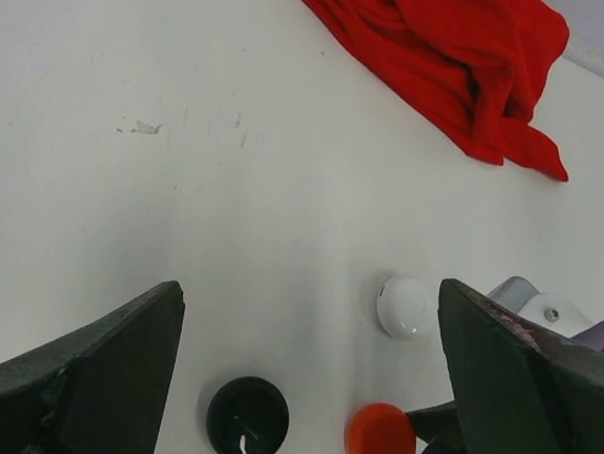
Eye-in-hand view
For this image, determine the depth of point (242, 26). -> 381 millimetres
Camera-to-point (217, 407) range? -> 270 millimetres
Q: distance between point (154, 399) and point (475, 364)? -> 82 millimetres
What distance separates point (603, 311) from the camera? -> 464 millimetres
